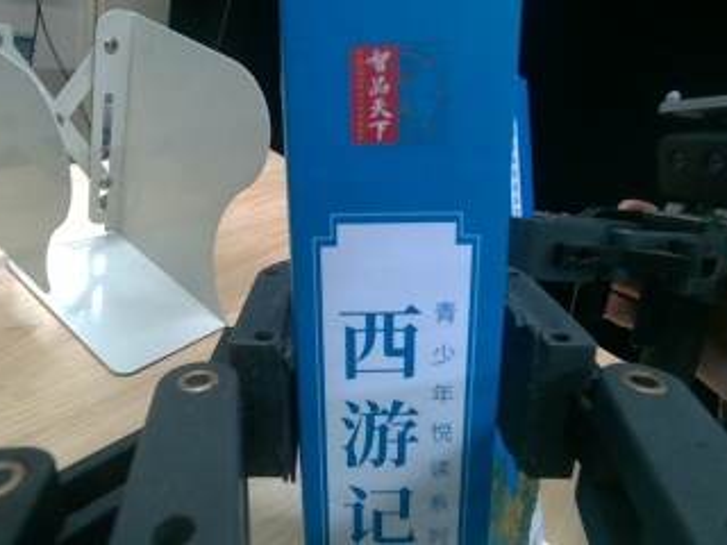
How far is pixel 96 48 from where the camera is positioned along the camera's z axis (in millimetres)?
303

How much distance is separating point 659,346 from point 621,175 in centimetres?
74.6

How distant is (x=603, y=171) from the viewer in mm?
890

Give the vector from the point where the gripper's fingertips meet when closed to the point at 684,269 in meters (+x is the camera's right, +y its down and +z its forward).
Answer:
(0.117, -0.009, 0.077)

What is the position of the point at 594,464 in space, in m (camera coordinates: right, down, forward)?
(0.033, 0.027, 0.071)

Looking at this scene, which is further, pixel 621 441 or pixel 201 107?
pixel 201 107

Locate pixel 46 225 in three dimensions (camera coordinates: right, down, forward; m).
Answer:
(-0.175, -0.026, 0.262)

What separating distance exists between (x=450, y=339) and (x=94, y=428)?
250 mm

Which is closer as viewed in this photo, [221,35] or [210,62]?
[210,62]

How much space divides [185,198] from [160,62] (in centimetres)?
8.8

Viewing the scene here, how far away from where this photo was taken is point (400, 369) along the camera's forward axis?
0.072 metres

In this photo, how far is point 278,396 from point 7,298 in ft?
1.023

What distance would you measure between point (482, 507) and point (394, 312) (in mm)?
36

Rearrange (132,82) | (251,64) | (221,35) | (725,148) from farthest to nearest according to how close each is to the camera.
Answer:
(251,64) > (221,35) > (132,82) > (725,148)

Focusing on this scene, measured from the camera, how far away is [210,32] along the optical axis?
136.3 cm

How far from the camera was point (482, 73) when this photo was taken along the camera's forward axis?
0.061 metres

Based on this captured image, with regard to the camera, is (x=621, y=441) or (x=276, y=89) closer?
(x=621, y=441)

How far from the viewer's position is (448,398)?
0.073 meters

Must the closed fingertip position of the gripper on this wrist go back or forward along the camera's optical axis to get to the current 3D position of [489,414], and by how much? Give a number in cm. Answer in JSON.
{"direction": "back", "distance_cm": 3.9}

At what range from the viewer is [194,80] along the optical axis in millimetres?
297

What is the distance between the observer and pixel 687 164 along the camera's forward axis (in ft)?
0.773

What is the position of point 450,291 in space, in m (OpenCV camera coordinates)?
(0.012, 0.003, 0.069)

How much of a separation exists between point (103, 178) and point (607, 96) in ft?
2.715

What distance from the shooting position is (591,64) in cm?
86.8

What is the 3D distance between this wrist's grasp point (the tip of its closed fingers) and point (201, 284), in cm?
26.5

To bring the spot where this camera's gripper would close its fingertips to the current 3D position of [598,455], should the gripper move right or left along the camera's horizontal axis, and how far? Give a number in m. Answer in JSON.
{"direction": "right", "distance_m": 0.029}

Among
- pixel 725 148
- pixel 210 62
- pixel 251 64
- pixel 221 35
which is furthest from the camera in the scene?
pixel 251 64
